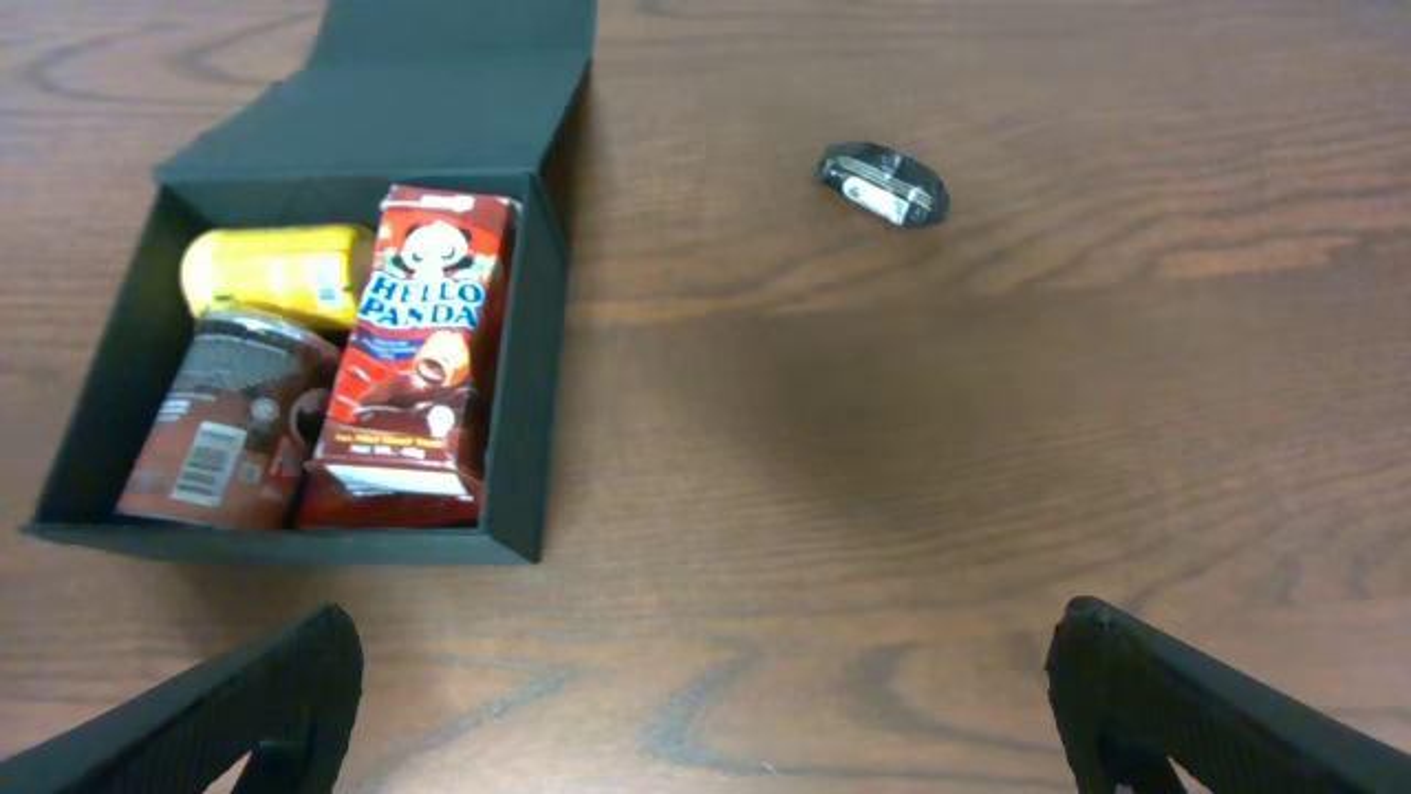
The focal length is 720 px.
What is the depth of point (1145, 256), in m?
0.411
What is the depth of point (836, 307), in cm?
40.7
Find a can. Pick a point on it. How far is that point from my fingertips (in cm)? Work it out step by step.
Where the fingertips would meet: at (697, 656), depth ≈ 9.5 cm
Can: at (232, 437), depth ≈ 32.2 cm
Ahead = object depth - fingertip depth = 32.2 - 9.5 = 22.7 cm
Right of the fingertips ≈ -21.1 cm
Down from the fingertips ≈ -1.5 cm
Straight-line distance = √(ahead² + right² + down²) = √(22.7² + (-21.1)² + (-1.5)²) = 31.0 cm
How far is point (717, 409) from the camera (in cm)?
38.6
